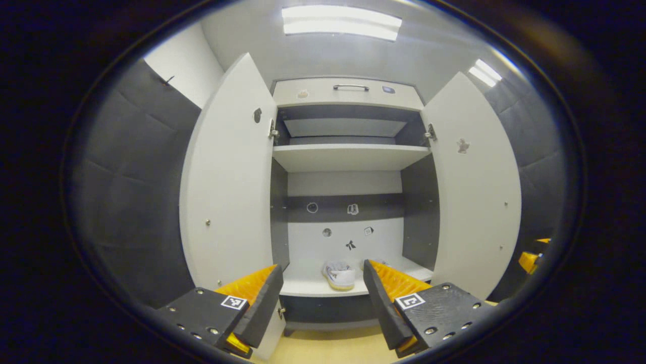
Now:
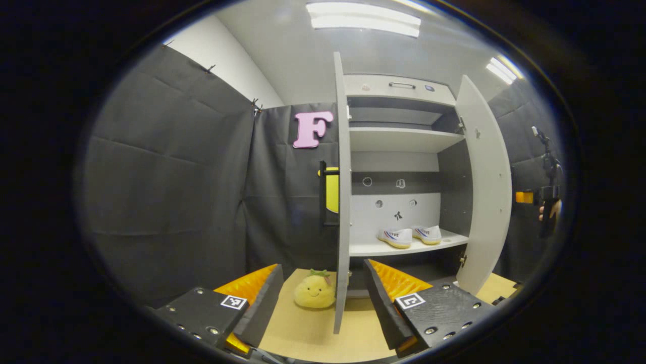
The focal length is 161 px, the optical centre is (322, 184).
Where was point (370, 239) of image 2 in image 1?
[312, 274]
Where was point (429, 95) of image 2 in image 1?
[387, 99]
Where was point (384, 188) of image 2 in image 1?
[333, 214]
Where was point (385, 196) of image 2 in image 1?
[334, 224]
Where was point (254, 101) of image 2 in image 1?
hidden
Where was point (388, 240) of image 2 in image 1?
[329, 279]
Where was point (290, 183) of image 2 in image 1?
hidden
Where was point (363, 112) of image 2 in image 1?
[306, 126]
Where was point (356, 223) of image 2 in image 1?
[297, 254]
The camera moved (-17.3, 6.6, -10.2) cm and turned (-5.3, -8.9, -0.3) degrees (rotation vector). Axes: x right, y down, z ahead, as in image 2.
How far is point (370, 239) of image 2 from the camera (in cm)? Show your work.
Same point in image 1: (312, 274)
Lens distortion: too large to triangulate
Depth: about 69.5 cm
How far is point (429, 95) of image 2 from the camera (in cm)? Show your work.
Same point in image 1: (387, 99)
Lens distortion: too large to triangulate
Depth: about 48.1 cm
